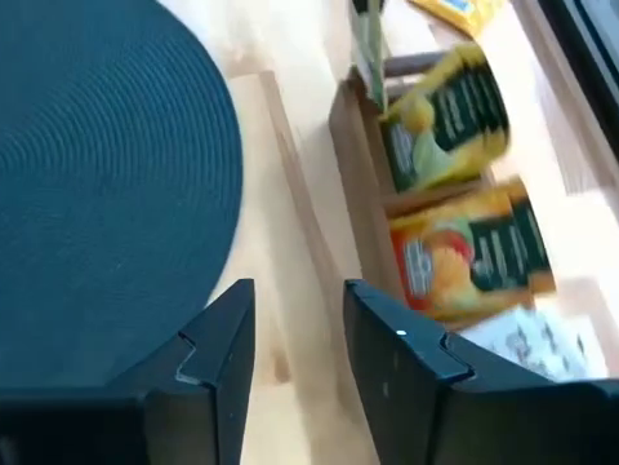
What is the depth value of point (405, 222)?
about 0.275 meters

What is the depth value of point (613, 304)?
about 0.303 meters

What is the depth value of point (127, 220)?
about 0.276 meters

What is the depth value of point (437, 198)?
about 0.260 meters

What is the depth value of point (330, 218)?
about 0.295 meters

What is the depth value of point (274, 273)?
about 0.282 meters

